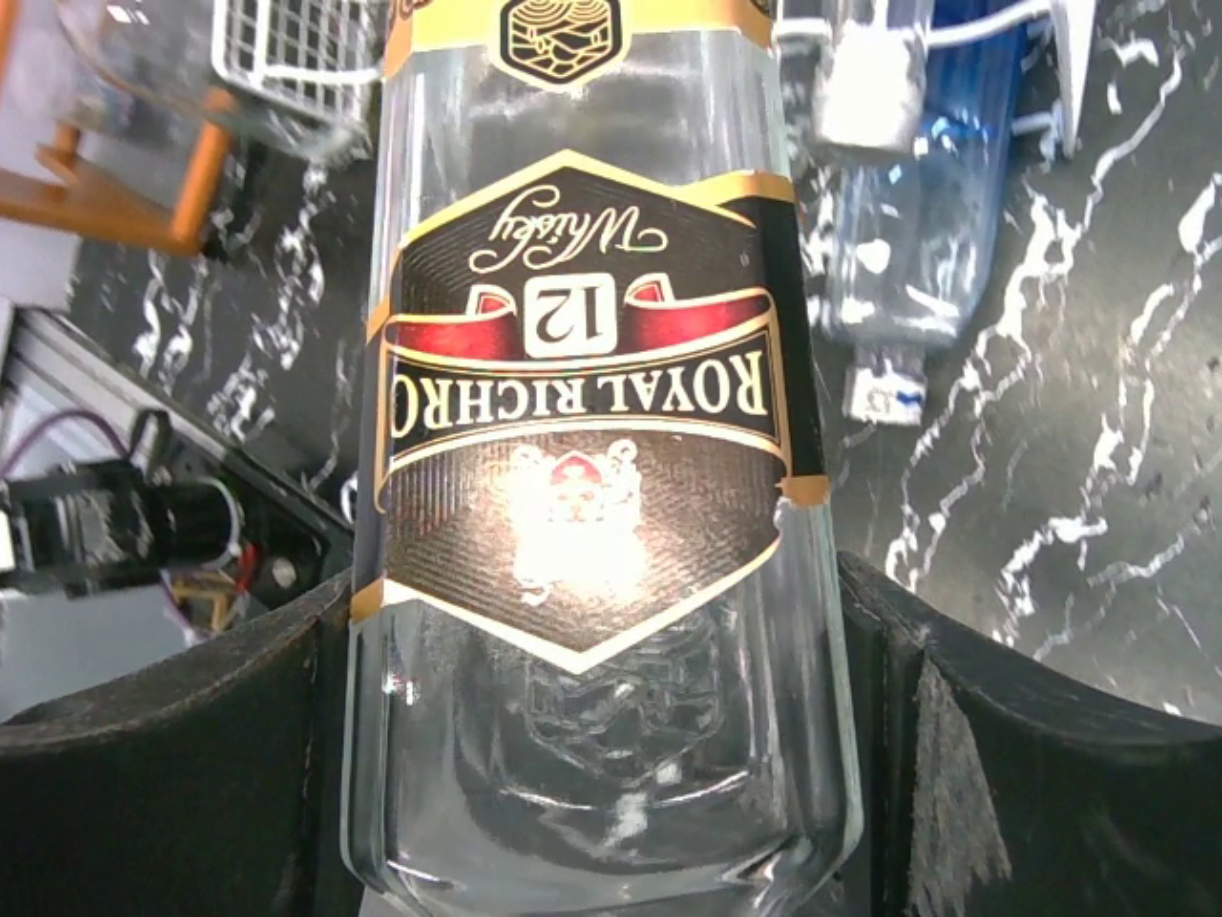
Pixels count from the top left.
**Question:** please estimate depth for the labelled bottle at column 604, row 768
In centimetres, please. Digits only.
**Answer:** 9.4

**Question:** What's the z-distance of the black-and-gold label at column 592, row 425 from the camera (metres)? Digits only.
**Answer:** 0.105

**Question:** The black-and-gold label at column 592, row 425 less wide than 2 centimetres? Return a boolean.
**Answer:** false

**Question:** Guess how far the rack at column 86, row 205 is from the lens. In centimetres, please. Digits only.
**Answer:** 56.6

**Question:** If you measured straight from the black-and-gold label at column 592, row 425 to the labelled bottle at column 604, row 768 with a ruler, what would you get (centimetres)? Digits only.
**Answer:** 4.1

